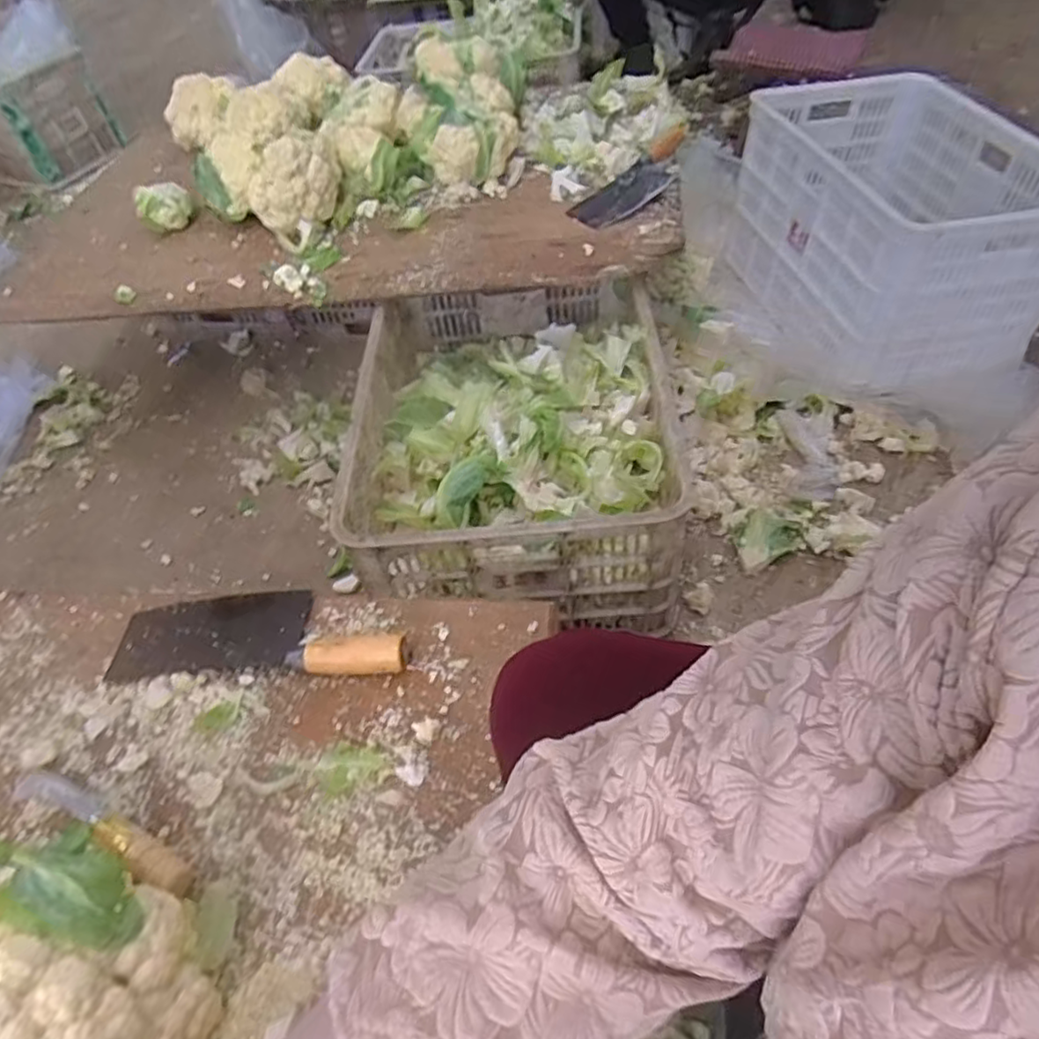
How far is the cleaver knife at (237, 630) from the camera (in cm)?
59.3
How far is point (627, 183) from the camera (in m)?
1.114
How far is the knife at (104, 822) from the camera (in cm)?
49.4
